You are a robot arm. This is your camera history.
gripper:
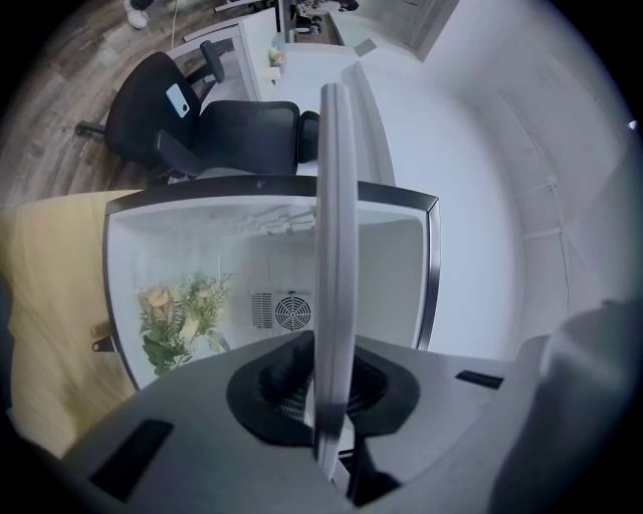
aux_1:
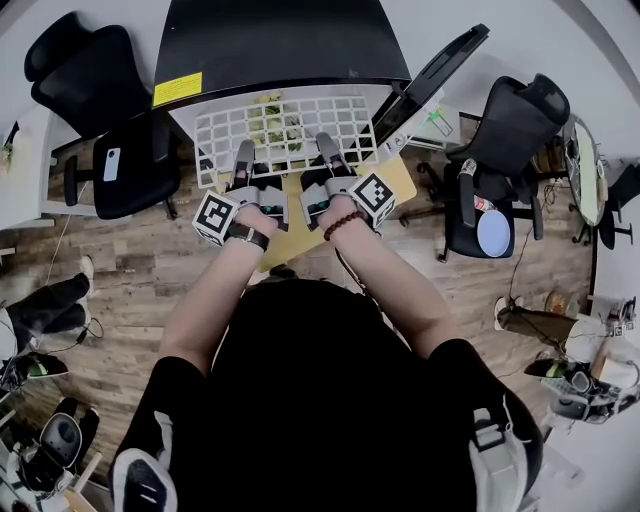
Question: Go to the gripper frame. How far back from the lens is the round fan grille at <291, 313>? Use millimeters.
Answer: 327mm

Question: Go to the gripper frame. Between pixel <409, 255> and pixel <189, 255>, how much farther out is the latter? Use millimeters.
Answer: 135mm

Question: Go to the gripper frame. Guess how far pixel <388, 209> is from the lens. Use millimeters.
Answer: 141mm

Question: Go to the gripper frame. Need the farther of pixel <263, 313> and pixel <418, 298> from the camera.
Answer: Pixel <263, 313>

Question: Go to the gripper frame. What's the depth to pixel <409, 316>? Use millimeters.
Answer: 155mm

